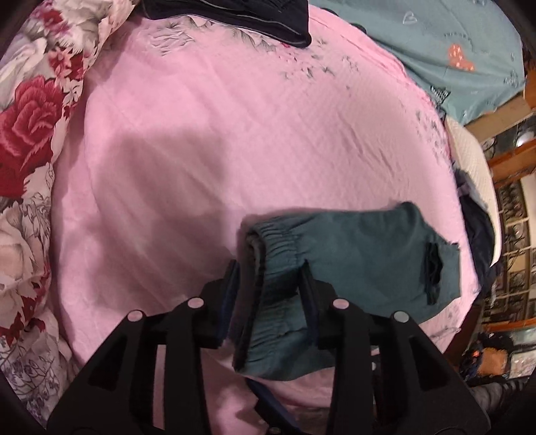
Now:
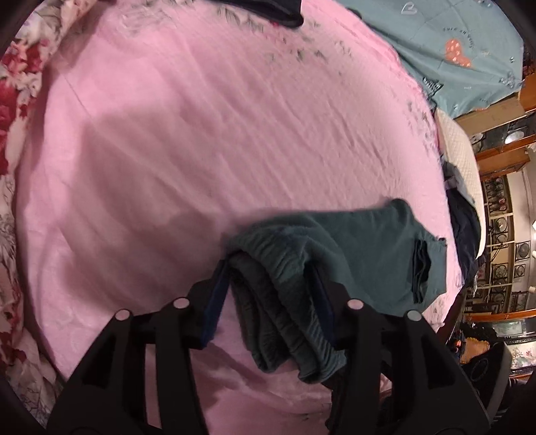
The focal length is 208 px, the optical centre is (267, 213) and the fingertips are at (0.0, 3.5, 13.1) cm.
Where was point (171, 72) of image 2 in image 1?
[198, 88]
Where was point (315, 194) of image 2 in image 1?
[327, 196]
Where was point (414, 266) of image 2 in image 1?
[427, 268]
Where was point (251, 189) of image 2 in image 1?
[271, 189]
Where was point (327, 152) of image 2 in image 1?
[338, 159]
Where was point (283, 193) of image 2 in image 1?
[299, 193]
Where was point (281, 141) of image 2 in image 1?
[296, 148]
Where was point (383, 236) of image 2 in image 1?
[393, 236]
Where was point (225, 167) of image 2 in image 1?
[248, 169]
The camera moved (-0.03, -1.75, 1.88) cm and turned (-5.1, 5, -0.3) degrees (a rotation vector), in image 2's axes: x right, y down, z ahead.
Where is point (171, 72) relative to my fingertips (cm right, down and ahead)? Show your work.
Match in image 1: (198, 88)
Lens distortion: too large to triangulate
Depth ≈ 11.8 cm
Right of the camera ≈ -7.4 cm
Down from the camera ≈ -10.7 cm
Offset = (right, down, depth) − fingertips = (-7.4, -10.7, 11.8) − (0.0, 3.5, 13.1) = (-7.4, -14.2, -1.3) cm
Between the fingers? no
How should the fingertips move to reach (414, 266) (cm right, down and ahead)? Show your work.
Match in image 1: (427, 268)
Lens distortion: too large to triangulate
Depth ≈ 25.1 cm
Right of the camera ≈ 22.5 cm
Down from the camera ≈ 8.1 cm
Offset = (right, down, depth) − fingertips = (22.5, 8.1, 25.1) − (0.0, 3.5, 13.1) = (22.5, 4.6, 12.0) cm
Between the fingers? no
